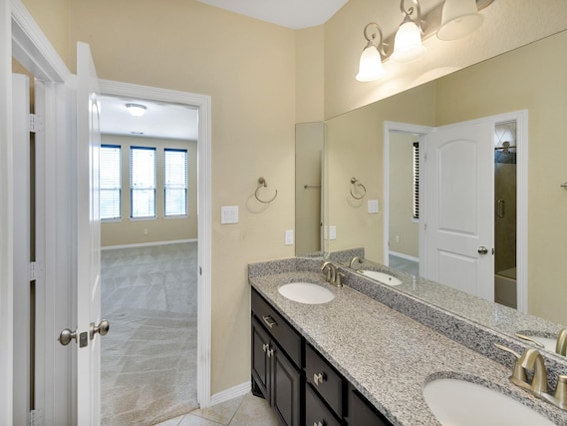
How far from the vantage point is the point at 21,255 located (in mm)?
1283

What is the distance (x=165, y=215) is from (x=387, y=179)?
6630 millimetres

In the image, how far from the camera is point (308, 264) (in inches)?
83.8

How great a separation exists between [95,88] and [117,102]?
3.18 meters

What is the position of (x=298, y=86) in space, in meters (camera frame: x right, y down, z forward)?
(0.11, -0.97, 2.11)

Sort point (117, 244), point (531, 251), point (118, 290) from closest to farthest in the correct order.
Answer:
point (531, 251)
point (118, 290)
point (117, 244)

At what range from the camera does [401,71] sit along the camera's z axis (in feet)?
4.77

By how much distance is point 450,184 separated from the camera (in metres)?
1.22

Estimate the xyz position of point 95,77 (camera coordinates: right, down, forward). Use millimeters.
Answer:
(-919, -661, 1325)

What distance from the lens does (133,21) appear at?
161cm

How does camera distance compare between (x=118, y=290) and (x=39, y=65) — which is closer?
(x=39, y=65)

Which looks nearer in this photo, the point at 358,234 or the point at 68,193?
the point at 68,193

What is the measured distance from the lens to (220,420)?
175 cm

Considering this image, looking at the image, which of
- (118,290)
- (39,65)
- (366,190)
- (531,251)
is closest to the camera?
(531,251)

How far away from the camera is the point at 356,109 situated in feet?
5.84

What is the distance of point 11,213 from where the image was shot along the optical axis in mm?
777

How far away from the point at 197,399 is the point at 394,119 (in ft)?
7.24

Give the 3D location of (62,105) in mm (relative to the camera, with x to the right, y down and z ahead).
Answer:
(-1117, -543, 1368)

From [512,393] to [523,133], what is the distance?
834 millimetres

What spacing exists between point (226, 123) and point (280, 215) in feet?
2.53

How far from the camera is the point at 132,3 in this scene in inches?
63.2

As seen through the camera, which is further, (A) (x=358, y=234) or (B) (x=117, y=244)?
(B) (x=117, y=244)

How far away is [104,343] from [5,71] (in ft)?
8.54
